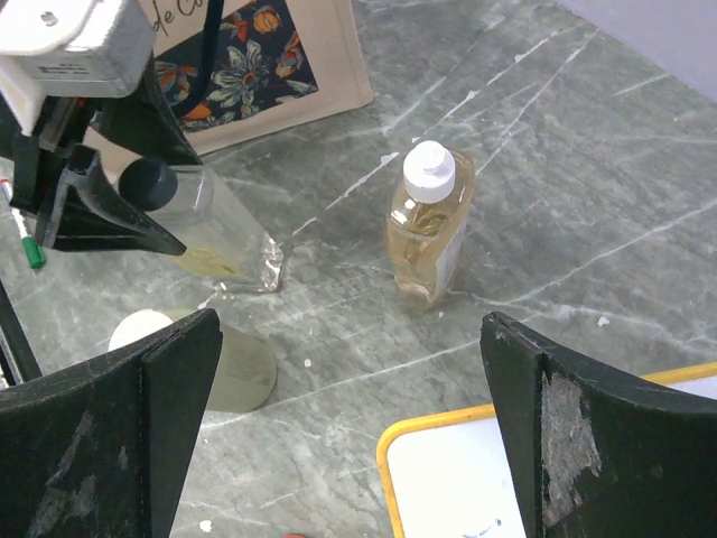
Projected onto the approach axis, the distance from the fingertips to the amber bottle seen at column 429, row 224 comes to 11.3 centimetres.
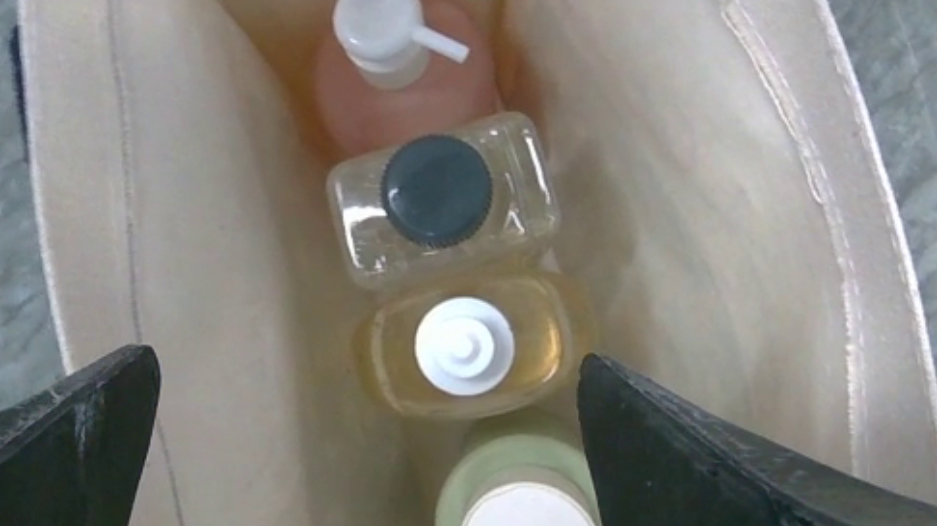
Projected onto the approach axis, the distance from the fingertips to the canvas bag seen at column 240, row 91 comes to 13.9 centimetres.
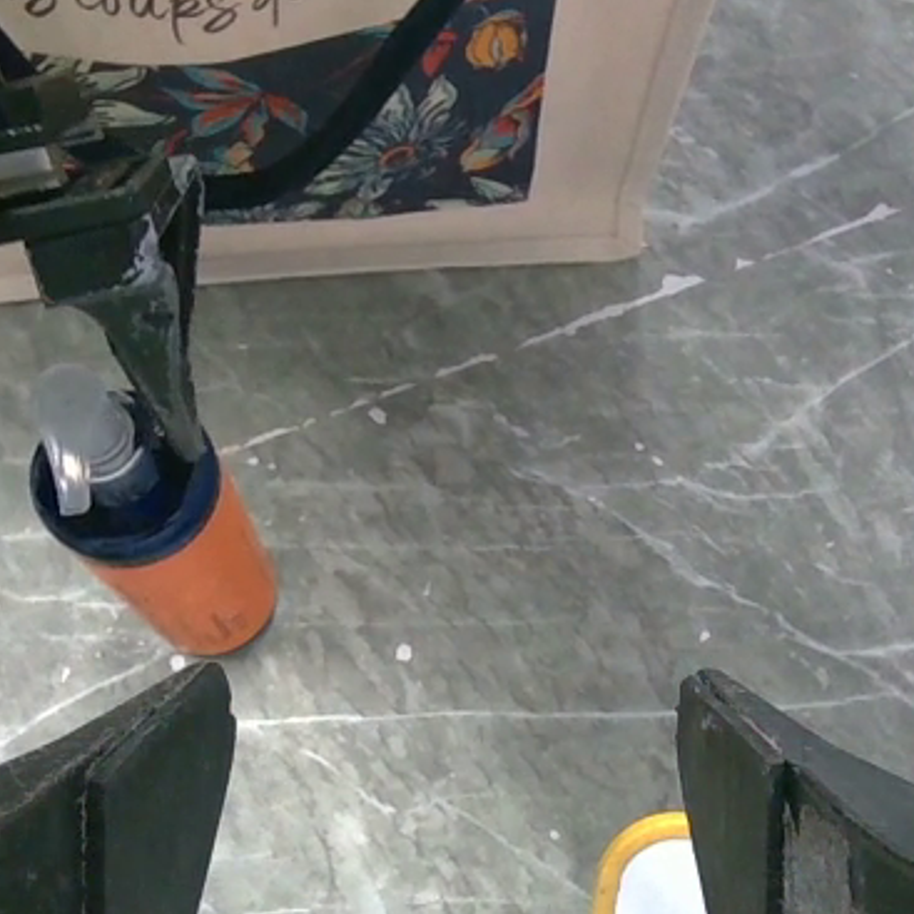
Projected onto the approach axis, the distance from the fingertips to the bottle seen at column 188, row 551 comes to 11.4 centimetres.
